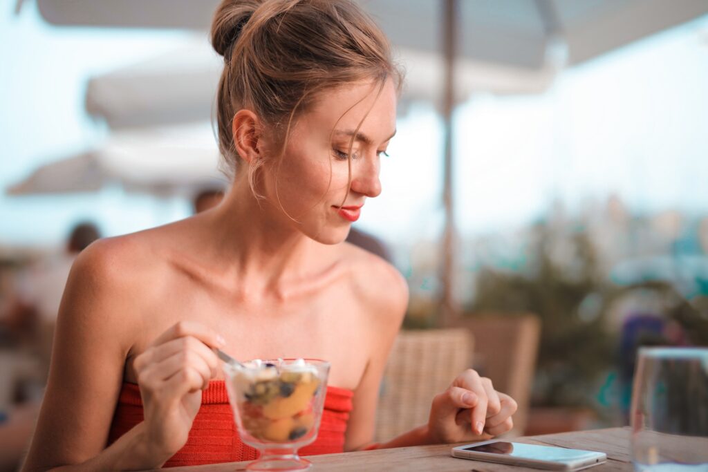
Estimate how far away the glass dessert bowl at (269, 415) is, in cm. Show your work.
Edges: (276, 359), (276, 471)
Actual size across the line of sight ≈ 13.6 cm
Apparent size = 471 - 359 = 112 px
Focal length ≈ 690 px
Distance = focal length · actual size / apparent size = 690 · 13.6 / 112 = 83.8 cm
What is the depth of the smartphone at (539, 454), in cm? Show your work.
Edges: (457, 446), (602, 463)
Actual size across the line of sight ≈ 19.6 cm
Apparent size = √((602 - 457)² + (463 - 446)²) = 146 px
Distance = focal length · actual size / apparent size = 690 · 19.6 / 146 = 92.6 cm
